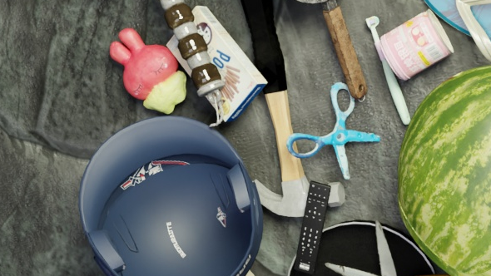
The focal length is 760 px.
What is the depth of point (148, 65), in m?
1.085
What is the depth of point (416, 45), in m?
0.965
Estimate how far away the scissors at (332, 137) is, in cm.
105.0
